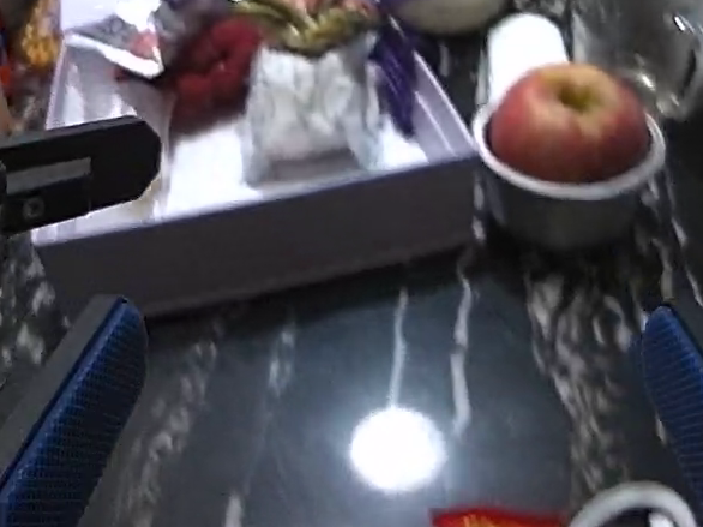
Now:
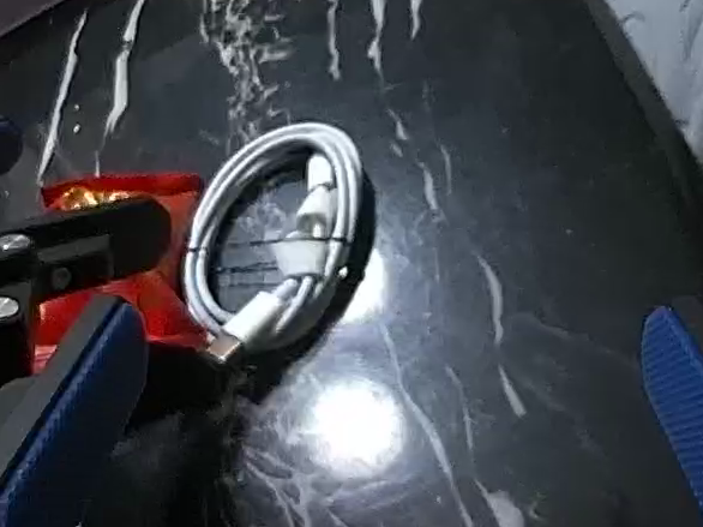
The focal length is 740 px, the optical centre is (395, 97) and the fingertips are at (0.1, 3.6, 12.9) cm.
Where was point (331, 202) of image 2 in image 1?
out of view
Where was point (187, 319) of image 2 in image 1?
out of view
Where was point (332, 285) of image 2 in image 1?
out of view
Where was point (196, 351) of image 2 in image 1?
out of view
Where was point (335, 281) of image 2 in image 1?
out of view
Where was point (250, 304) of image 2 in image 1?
out of view
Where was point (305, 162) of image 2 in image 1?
[647, 518]
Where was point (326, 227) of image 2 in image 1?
out of view
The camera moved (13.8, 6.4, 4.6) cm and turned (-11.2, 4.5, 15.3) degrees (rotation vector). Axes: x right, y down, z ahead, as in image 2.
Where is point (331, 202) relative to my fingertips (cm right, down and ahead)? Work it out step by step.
In image 1: out of view, so can't triangulate
Estimated depth ≈ 20.6 cm
Right of the camera = (x - centre x) · depth / focal length = (331 - 395) · 20.6 / 740 = -1.8 cm
Down from the camera = (y - centre y) · depth / focal length = (202 - 97) · 20.6 / 740 = 2.9 cm
Offset = (right, down, depth) - fingertips = (-1.8, 2.9, 20.6) - (0.1, 3.6, 12.9) = (-1.9, -0.7, 7.7) cm
Between the fingers? no
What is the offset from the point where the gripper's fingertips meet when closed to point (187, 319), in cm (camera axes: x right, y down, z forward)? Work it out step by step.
In image 1: out of view, so can't triangulate
Estimated depth ≈ 18.5 cm
Right of the camera ≈ -5.5 cm
Down from the camera ≈ 5.9 cm
Offset = (right, down, depth) - fingertips = (-5.5, 5.9, 18.5) - (0.1, 3.6, 12.9) = (-5.6, 2.3, 5.6) cm
Between the fingers? no
